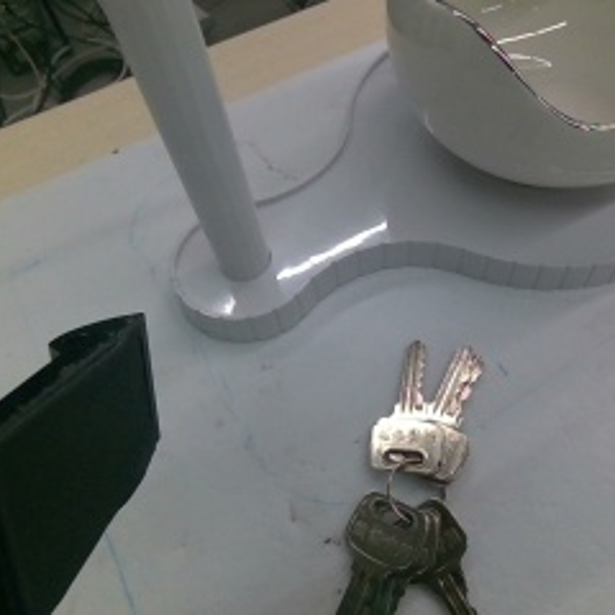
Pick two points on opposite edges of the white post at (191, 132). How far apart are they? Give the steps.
Real span ≈ 1.9 cm
Edge pixels: (167, 143), (228, 116)
Span in pixels = √((228 − 167)² + (143 − 116)²) = 67 px
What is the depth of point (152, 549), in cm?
17.8
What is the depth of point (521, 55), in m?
0.257
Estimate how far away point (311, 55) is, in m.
0.333
